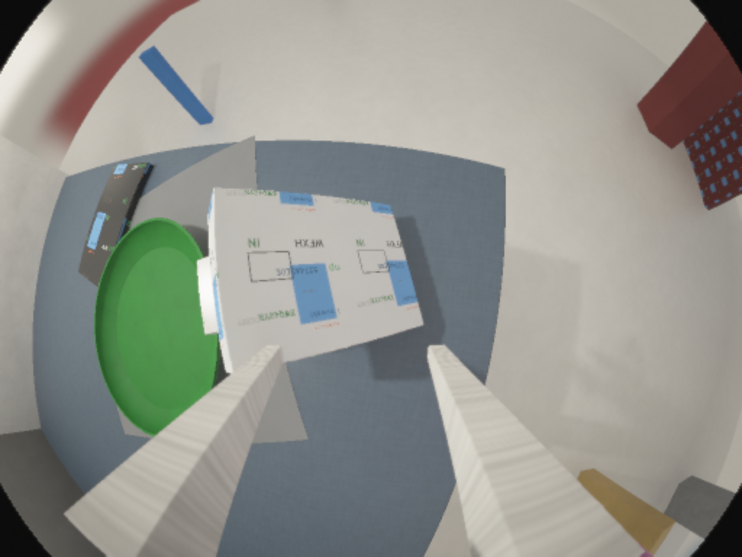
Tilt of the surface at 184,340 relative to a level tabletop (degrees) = 0
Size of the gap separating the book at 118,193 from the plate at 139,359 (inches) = 0.7
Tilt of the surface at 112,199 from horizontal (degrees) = 0
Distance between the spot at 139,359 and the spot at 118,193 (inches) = 10.9
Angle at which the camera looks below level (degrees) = 79
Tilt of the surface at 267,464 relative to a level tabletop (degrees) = 0
